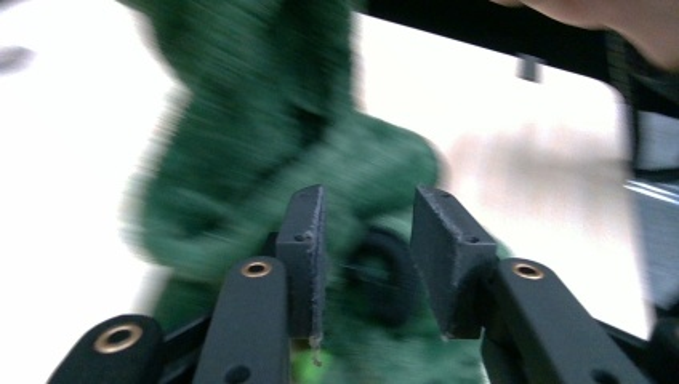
Point column 559, row 132 nearer to the lens than point column 50, row 191?
A. Yes
B. No
B
Which one is more in the foreground, point column 68, row 45 or point column 652, row 216?
A. point column 652, row 216
B. point column 68, row 45
B
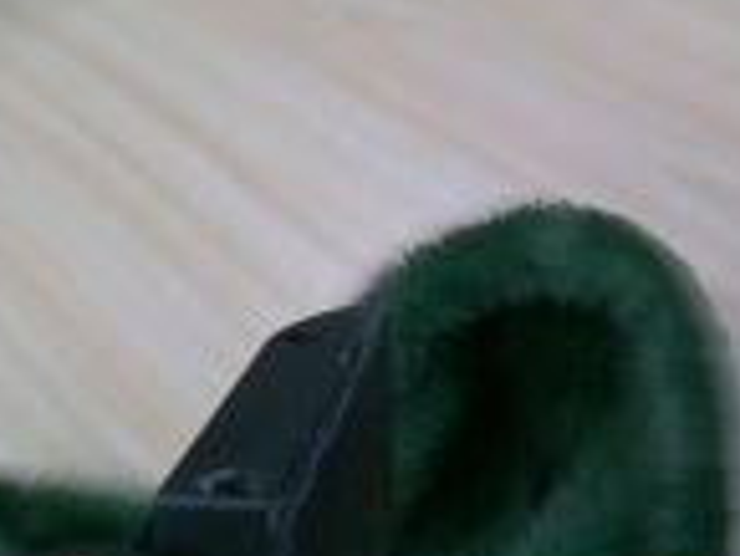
Point column 477, row 181 nearer to the lens than point column 104, row 89?
A. Yes
B. No
A
Which one is more in the foreground, point column 466, row 114 or point column 334, row 400?
A. point column 334, row 400
B. point column 466, row 114
A
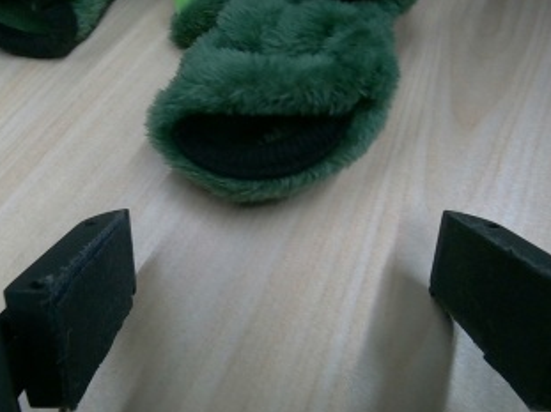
Point column 11, row 59 nearer to the lens than point column 321, row 349?
A. No
B. Yes
A
Which one is more in the foreground, point column 151, row 147 or point column 454, row 255?
A. point column 454, row 255
B. point column 151, row 147
A
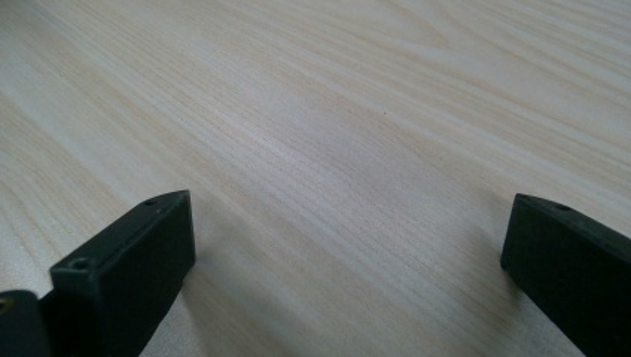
Point column 48, row 26 nearer to the lens than point column 587, row 336?
A. No
B. Yes
A
Which one is more in the foreground, point column 122, row 85 or point column 380, row 333?
A. point column 380, row 333
B. point column 122, row 85
A
